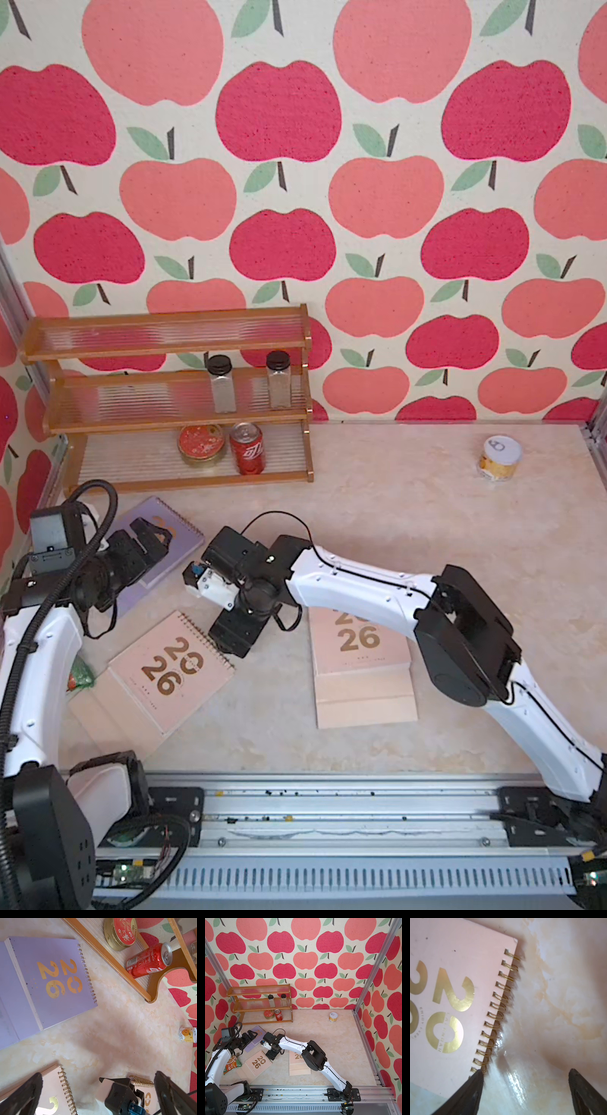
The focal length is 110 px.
Along the approach direction, how far is the tilted pink calendar at (435,1003) past the fingertips in cm?
Answer:
About 3.5 cm
My hand camera: how far up or down to the tilted pink calendar at (435,1003) from my aim in cm?
Answer:
5.0 cm up
Relative to my fingertips, how far to the side is the tilted pink calendar at (435,1003) in cm?
Answer:
8.6 cm left
